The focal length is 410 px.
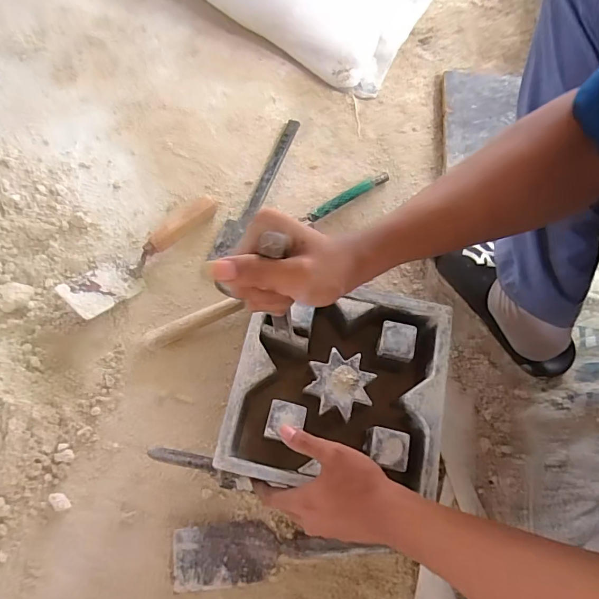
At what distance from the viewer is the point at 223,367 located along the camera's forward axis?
23.34 inches

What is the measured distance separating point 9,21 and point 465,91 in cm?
94.9

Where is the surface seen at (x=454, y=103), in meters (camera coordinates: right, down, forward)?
(0.286, -0.361, 0.758)

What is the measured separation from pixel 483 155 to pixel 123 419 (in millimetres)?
539

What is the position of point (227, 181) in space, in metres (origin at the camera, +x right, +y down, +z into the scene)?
(-0.125, -0.205, 0.713)

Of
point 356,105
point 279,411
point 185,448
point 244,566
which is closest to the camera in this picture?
point 279,411

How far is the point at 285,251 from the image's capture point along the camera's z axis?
0.289 metres

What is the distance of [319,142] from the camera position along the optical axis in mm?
741

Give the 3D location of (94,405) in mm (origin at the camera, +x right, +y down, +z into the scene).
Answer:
(-285, 148, 573)

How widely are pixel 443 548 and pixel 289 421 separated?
18.8cm

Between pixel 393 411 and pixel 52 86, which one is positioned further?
pixel 52 86

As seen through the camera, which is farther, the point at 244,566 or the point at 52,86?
the point at 52,86

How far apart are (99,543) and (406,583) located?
385 mm

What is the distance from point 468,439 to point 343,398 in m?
0.225

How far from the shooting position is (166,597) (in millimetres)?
495

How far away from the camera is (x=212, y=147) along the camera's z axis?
73.5 centimetres

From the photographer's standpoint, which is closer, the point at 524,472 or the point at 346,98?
the point at 524,472

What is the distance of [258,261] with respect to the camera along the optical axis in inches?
11.23

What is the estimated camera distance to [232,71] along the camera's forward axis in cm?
79.5

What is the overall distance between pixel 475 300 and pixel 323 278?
15.76 inches

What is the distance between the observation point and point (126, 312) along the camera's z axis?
624 millimetres

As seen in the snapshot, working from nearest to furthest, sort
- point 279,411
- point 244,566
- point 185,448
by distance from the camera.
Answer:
point 279,411
point 244,566
point 185,448

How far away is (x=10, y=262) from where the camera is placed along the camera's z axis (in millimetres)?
646
